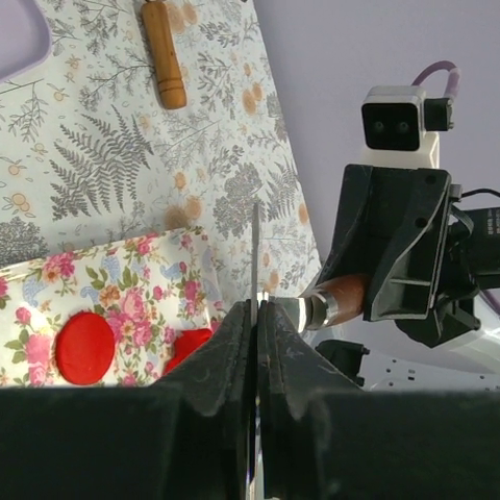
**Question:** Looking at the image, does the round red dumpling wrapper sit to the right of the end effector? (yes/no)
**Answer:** No.

